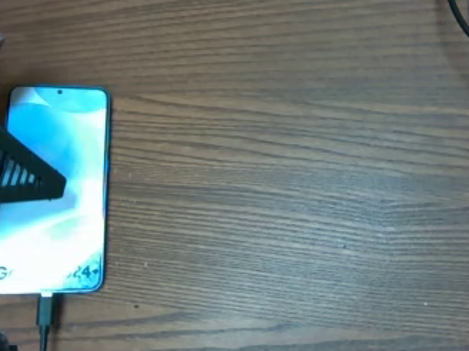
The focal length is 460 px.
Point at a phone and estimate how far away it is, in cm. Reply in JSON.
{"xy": [49, 233], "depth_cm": 34.0}
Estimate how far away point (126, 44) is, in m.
0.385
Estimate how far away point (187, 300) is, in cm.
32.7
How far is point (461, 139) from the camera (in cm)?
33.1
